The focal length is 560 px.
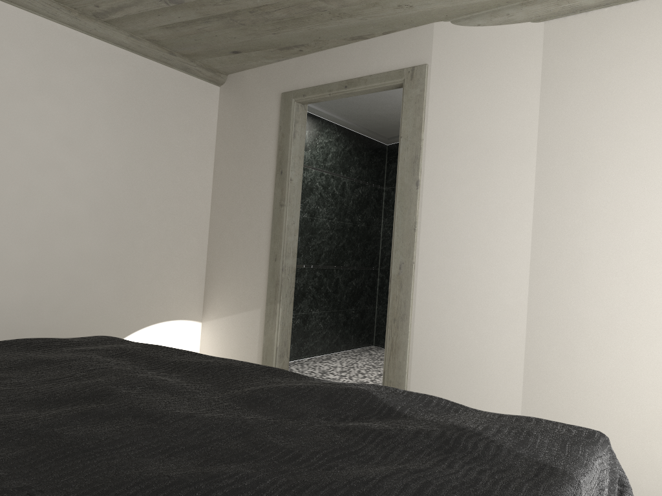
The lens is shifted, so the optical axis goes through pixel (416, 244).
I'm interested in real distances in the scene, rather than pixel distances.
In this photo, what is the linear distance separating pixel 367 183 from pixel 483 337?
4.40 metres

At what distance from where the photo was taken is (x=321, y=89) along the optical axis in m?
4.34

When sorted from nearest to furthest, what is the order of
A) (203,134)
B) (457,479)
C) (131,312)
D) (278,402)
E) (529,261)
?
(457,479), (278,402), (529,261), (131,312), (203,134)

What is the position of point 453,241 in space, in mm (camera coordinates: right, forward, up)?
(239, 3574, 16)

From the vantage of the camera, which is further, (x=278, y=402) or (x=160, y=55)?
(x=160, y=55)

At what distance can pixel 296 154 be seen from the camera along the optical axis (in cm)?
456

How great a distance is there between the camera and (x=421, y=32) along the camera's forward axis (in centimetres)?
379

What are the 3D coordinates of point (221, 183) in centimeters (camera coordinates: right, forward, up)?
(-176, 510, 55)

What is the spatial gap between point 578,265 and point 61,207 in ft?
11.6

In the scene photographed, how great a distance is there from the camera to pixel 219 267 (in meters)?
5.04

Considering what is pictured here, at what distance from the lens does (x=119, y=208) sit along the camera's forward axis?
4386 millimetres

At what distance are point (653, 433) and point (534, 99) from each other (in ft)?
6.43

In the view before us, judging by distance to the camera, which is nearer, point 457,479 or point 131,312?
point 457,479

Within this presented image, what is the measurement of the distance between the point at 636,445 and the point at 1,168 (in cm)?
417

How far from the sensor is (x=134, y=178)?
449cm

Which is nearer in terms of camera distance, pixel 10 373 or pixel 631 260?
pixel 10 373

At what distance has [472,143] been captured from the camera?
140 inches

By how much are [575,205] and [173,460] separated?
2567mm

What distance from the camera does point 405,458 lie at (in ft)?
3.96

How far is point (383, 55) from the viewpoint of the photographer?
3988mm

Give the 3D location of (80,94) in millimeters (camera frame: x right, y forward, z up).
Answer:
(-2421, 4082, 1079)

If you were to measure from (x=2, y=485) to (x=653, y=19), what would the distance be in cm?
325

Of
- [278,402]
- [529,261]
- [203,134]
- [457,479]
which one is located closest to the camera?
[457,479]
